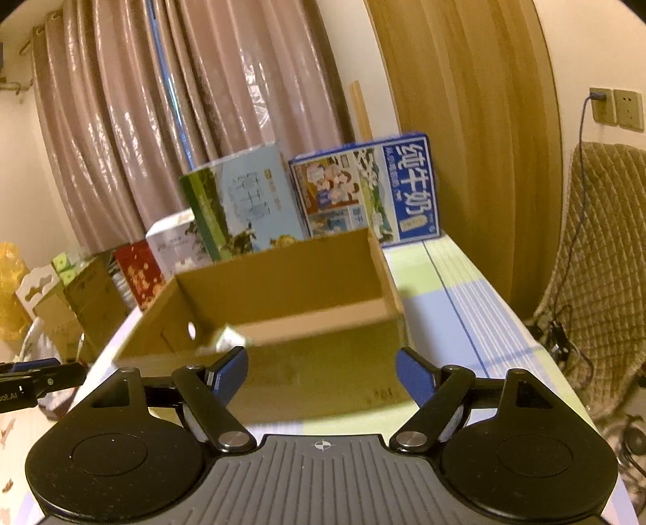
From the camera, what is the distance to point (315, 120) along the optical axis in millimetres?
1335

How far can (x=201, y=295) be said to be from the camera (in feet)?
1.60

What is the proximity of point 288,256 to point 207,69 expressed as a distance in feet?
4.31

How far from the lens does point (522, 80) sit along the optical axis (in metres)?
0.52

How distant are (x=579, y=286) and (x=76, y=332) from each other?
1775mm

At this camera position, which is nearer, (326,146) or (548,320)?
(548,320)

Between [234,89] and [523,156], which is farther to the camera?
[234,89]

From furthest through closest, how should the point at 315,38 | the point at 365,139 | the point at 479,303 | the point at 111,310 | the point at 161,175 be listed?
the point at 161,175 > the point at 111,310 > the point at 315,38 > the point at 365,139 > the point at 479,303

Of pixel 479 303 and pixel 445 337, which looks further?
pixel 479 303

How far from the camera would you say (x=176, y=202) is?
4.863ft

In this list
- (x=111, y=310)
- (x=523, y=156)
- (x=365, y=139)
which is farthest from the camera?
(x=111, y=310)

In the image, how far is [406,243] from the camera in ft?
2.08

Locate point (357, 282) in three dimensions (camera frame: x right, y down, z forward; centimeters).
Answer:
(5.5, 0.6, 47.4)

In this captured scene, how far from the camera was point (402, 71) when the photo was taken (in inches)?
21.21

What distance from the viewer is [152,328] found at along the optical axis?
0.38 meters

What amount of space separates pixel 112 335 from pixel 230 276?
3.686ft

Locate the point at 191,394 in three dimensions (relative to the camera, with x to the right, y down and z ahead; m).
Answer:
(-0.036, 0.032, 0.074)

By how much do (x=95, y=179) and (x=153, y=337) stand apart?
166.8 centimetres

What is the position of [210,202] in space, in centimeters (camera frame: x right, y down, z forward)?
(-21.9, -15.1, 55.4)

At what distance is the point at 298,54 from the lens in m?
1.16

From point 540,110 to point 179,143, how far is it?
1525mm

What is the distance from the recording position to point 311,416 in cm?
31.9

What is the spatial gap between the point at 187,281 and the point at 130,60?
1.57 m
